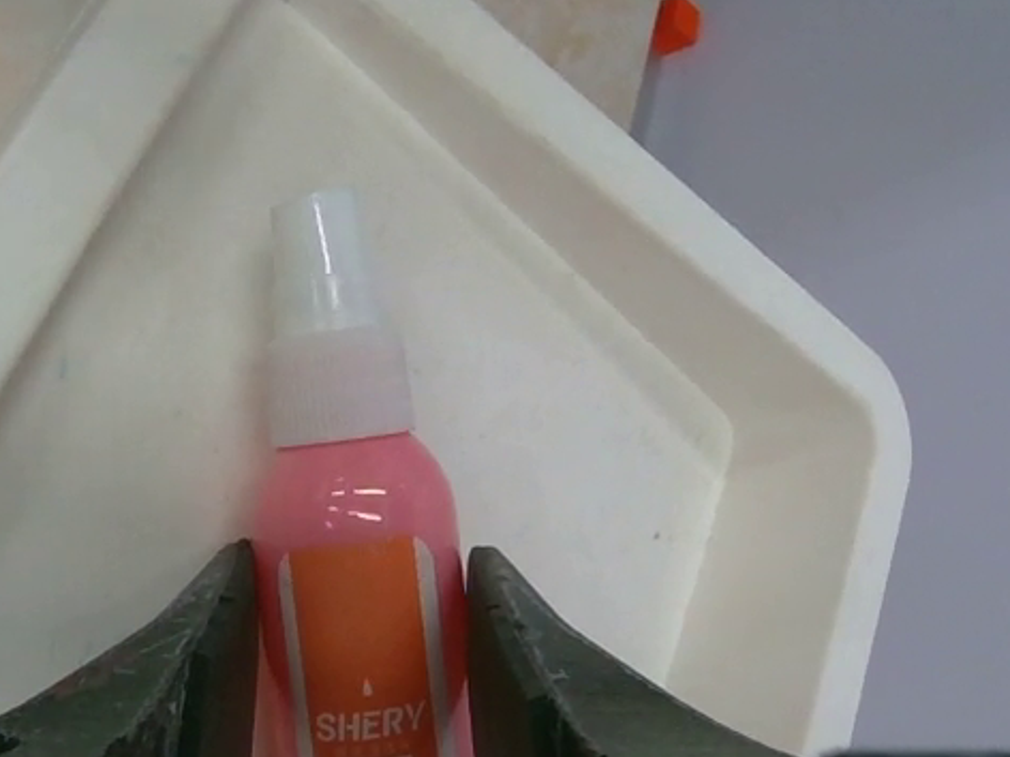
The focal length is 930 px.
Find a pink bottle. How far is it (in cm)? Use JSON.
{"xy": [356, 539], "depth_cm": 13.2}
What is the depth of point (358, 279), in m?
0.147
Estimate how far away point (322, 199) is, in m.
0.149
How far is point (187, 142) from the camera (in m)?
0.147
